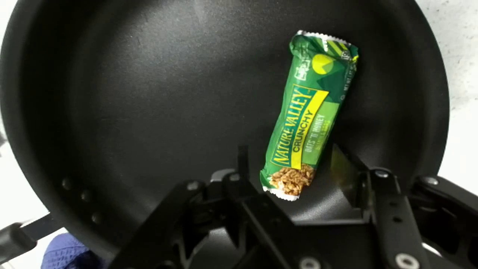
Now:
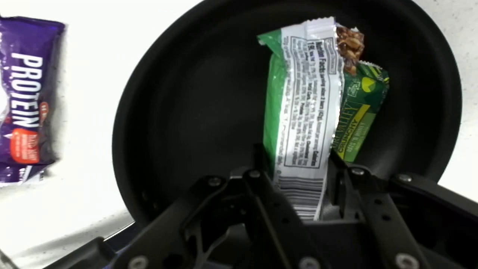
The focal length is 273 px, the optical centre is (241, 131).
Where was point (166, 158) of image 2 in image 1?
[99, 146]
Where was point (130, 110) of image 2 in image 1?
[17, 86]
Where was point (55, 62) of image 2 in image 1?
out of view
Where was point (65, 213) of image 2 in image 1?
[22, 196]
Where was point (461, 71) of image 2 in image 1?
out of view
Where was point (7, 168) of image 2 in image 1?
out of view
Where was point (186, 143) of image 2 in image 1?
[120, 130]
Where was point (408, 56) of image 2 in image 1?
[377, 24]
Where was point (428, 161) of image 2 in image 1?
[412, 172]
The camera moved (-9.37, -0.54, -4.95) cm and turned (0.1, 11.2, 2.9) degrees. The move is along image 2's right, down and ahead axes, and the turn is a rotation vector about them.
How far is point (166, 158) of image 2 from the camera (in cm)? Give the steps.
Same point in image 1: (99, 146)
Lens distortion: small
Without the rotation = (99, 146) rotated by (-0.1, -11.2, -2.9) degrees = (24, 158)
Parallax in x = 24 - 166 = -142 px
Pixels from centre = 24 - 241 = -217 px
Depth = (focal length * move right - pixels from centre * move ahead) / parallax = (273 * (-9.37) - (-217) * (-4.95)) / (-142) = (-2558.01 - 1074.15) / (-142) = -3632.16 / (-142) = 25.6 cm
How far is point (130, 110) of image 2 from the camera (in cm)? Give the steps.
Same point in image 1: (17, 86)
Lens distortion: small
Without the rotation = (17, 86) rotated by (-0.1, -11.2, -2.9) degrees = (-94, 92)
Parallax in x = -94 - 130 = -224 px
Pixels from centre = -94 - 241 = -335 px
Depth = (focal length * move right - pixels from centre * move ahead) / parallax = (273 * (-9.37) - (-335) * (-4.95)) / (-224) = (-2558.01 - 1658.25) / (-224) = -4216.26 / (-224) = 18.8 cm
